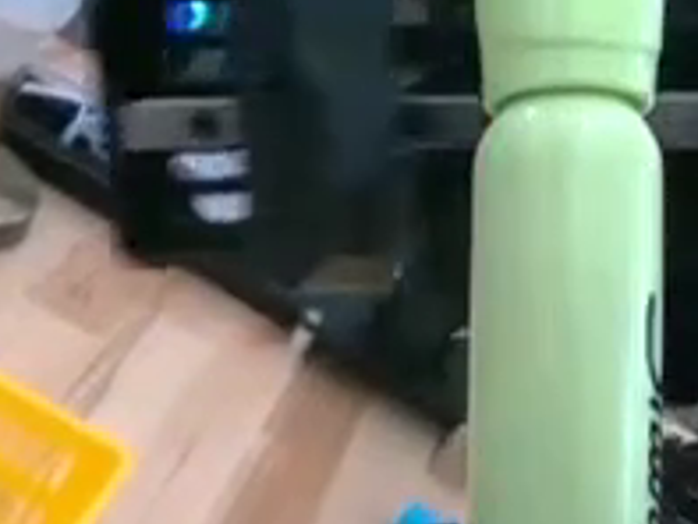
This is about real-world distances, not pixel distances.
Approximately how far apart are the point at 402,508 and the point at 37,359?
18.9cm

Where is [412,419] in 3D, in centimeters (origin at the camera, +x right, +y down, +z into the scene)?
(3.7, 9.0, 64.6)

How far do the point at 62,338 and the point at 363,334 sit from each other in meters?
0.177

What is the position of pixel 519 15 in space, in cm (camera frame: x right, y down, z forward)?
(1.5, -2.1, 9.9)

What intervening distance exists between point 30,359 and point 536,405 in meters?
0.467

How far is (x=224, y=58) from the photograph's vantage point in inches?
8.42

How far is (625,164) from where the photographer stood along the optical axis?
3.76 inches

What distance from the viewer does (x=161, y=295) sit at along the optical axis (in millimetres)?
629

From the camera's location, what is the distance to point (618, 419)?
0.094 metres

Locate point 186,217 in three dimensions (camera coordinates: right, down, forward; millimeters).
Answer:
(-30, -8, 226)

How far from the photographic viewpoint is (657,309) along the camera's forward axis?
0.321 feet

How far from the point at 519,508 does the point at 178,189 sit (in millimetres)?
143

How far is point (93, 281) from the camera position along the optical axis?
0.609 meters

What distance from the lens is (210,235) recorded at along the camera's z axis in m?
0.225

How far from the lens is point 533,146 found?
96mm

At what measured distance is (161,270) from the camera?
0.649 m
